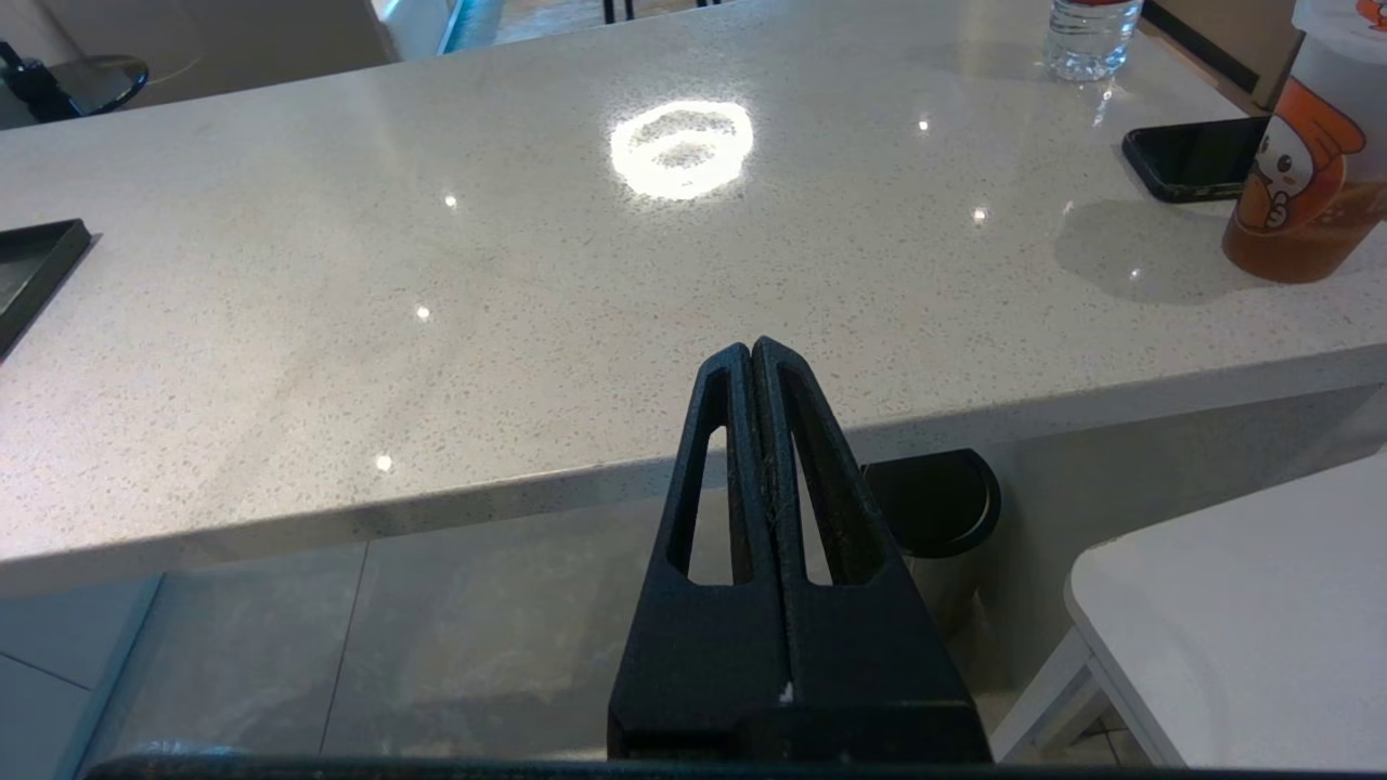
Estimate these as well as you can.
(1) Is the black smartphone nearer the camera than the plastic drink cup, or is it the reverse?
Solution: The plastic drink cup, it seems.
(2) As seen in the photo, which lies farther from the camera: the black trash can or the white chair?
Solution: The black trash can is deeper.
